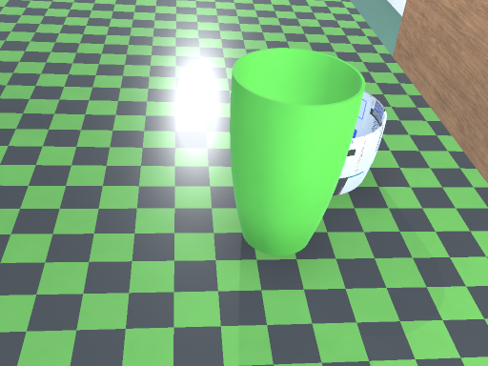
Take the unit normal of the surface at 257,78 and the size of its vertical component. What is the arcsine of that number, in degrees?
~1°
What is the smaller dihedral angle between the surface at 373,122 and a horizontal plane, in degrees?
~87°
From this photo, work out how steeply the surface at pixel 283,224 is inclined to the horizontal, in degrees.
~80°
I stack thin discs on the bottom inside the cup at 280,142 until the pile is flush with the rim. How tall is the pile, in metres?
~0.130 m
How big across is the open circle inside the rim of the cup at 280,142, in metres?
~0.082 m
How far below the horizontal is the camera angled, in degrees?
~36°
